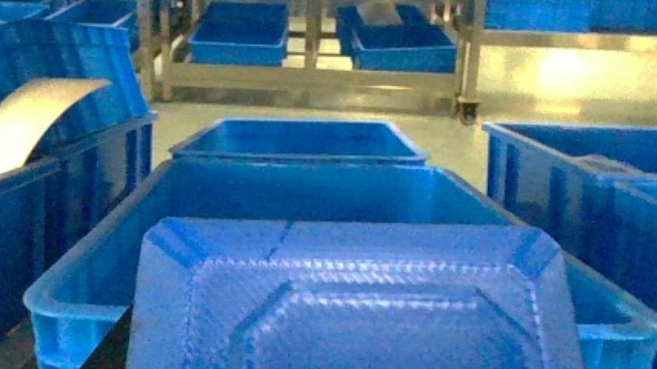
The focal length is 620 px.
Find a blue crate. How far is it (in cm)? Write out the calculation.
Pixel: (308, 368)
Endpoints: (128, 362), (579, 362)
Size in pixels = 579 − 128 = 451 px
Real size ≈ 4.6 cm
Depth = focal length × real size / size in pixels = 620 × 4.6 / 451 = 6.3 cm
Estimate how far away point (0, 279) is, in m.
0.594
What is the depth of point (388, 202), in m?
0.723
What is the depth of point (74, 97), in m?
0.694
